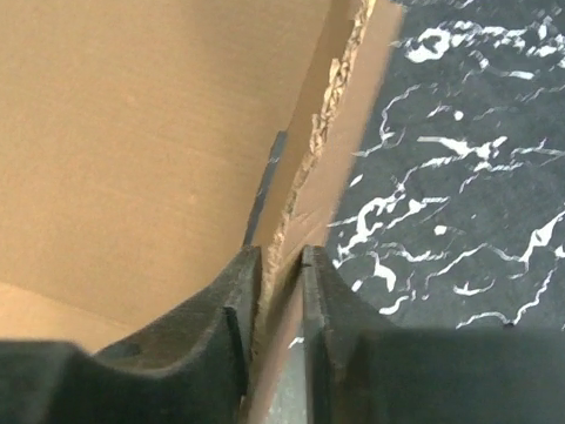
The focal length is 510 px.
Quick check: fingertips to the box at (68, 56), along the approach axis, how far (cm)?
Answer: approx. 10.8 centimeters
Do I correct left or right to get aligned with the box?
Answer: left
